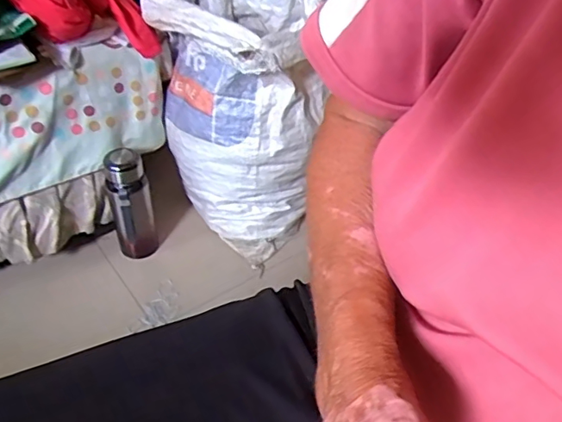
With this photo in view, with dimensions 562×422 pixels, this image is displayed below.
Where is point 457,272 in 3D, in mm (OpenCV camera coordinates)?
(81, 28, 237)

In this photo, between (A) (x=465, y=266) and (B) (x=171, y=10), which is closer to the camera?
(A) (x=465, y=266)

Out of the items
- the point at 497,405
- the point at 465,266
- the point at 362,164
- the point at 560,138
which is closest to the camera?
the point at 560,138

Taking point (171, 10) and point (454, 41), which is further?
point (171, 10)

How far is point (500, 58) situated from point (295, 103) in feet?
2.33

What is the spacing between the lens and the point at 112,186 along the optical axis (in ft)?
3.10

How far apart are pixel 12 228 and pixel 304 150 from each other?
0.52 metres

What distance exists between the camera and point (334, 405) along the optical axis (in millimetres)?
236

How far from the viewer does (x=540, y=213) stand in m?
0.21

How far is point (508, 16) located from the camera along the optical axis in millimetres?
215

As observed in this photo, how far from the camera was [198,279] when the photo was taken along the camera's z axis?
103.4cm

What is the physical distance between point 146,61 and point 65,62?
13.2 centimetres

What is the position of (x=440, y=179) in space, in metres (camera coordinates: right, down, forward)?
(0.076, -0.015, 0.248)

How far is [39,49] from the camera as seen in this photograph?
2.607ft

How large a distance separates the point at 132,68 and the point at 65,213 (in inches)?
11.22

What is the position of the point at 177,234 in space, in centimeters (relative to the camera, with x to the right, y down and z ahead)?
(-21.1, 4.9, 109.5)

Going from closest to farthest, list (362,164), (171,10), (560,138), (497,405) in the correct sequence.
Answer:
1. (560,138)
2. (497,405)
3. (362,164)
4. (171,10)

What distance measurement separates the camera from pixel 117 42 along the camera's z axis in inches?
34.85

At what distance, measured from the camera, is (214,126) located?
3.075ft

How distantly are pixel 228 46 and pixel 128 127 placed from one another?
268 millimetres

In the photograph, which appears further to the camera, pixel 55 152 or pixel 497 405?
pixel 55 152

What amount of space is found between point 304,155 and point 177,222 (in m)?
0.33

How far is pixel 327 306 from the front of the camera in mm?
280
